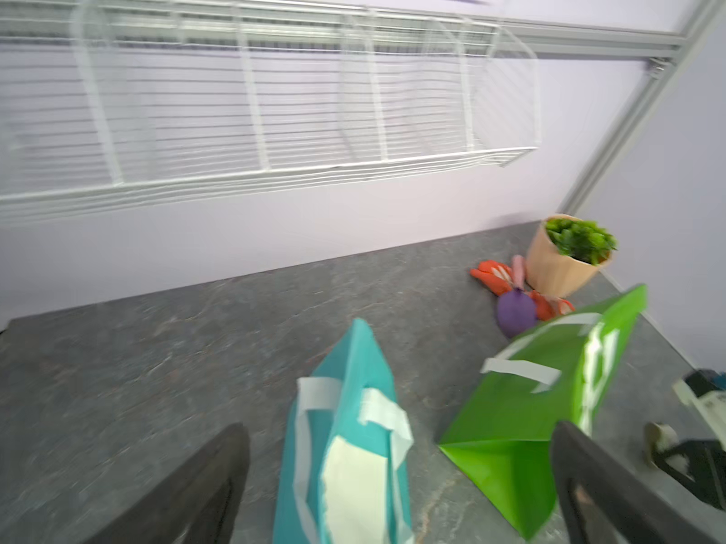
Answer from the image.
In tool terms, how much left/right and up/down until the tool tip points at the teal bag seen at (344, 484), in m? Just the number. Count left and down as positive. (0.038, 0.167)
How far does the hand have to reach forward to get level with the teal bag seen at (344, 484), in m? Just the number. 0.083
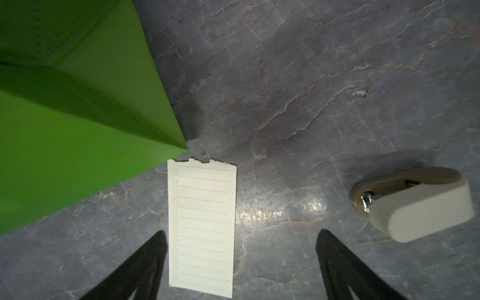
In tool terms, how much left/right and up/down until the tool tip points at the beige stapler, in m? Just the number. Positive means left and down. (-0.109, -0.009)
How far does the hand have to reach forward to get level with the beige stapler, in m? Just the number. 0.019
